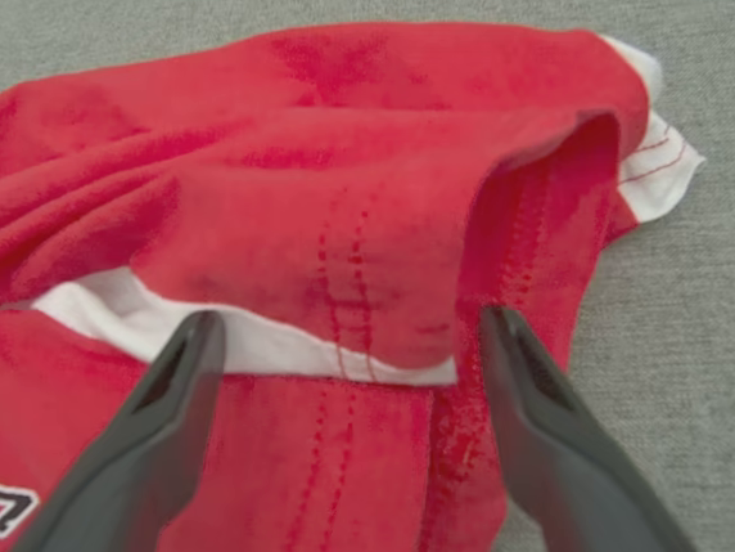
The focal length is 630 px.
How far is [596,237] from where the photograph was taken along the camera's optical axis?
12.7 cm

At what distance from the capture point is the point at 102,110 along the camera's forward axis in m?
0.176

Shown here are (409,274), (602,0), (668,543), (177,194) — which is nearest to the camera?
(668,543)

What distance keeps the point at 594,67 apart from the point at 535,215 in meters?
0.036

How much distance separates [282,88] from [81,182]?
2.42 inches

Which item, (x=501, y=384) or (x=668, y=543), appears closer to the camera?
(x=668, y=543)

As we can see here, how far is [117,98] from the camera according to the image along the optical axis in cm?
17.6

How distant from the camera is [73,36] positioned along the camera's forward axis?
0.828 ft

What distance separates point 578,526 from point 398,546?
0.029 metres

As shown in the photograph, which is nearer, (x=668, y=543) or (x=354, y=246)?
(x=668, y=543)

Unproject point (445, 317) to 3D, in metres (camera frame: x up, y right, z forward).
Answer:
(-0.006, 0.012, 0.097)

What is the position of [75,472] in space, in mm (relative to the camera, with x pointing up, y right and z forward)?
(-24, -35, 73)

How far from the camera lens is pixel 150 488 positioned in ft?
0.251

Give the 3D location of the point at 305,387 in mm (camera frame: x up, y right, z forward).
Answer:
(-19, -11, 107)

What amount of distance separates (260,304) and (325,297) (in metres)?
0.012

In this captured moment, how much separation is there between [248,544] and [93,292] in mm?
60

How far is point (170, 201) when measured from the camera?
0.391 ft

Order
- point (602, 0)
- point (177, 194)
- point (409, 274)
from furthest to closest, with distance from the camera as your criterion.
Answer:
point (602, 0), point (177, 194), point (409, 274)

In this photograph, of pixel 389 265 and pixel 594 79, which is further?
pixel 594 79

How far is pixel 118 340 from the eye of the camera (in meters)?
0.114

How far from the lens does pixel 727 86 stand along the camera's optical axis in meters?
0.182

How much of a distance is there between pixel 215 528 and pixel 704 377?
109 mm

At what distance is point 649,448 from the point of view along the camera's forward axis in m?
0.138
